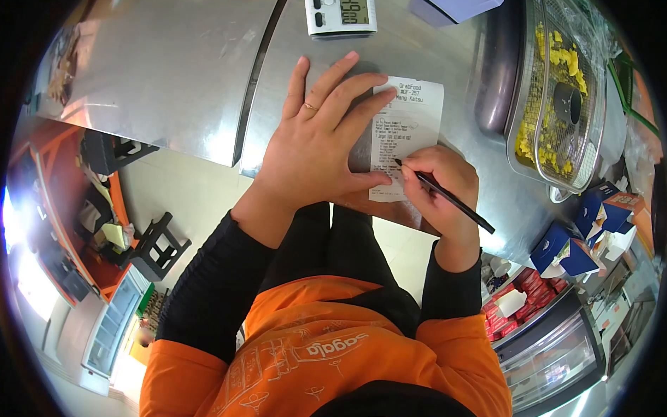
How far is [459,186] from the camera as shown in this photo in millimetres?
185

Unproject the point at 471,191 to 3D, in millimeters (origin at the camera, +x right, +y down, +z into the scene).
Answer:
(141, -18, 189)

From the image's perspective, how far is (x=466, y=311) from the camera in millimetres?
311

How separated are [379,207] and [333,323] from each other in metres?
0.181

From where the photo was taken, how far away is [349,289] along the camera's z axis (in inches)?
17.67

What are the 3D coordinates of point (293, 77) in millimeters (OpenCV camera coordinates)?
(-41, -131, 186)

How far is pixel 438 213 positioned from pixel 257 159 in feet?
0.709

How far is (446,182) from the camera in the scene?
0.623ft

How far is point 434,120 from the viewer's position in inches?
8.34

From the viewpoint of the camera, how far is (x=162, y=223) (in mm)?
1306

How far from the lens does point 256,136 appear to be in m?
0.231

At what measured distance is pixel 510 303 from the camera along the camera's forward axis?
997mm

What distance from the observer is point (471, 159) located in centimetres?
23.7

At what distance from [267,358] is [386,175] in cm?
24.9

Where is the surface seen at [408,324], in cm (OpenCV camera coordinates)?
(15.5, 24.0, 38.4)

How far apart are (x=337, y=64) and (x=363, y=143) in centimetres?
9.7
